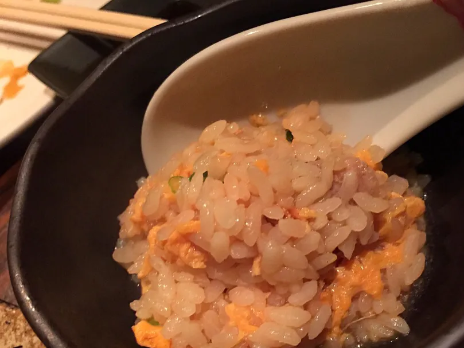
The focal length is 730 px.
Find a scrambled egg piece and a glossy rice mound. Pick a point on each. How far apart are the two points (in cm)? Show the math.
Scrambled egg piece: at (359, 280), depth ~ 15.8 cm
Glossy rice mound: at (271, 248), depth ~ 14.8 cm
Offset in the image plane ~ 2.1 cm
Depth offset = 15.8 - 14.8 = 1.0 cm
Distance = sqrt(offset in the image plane**2 + depth offset**2) = sqrt(2.1**2 + 1.0**2) = 2.3 cm
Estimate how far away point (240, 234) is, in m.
0.151
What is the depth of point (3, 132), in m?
0.201
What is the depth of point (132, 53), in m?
0.171
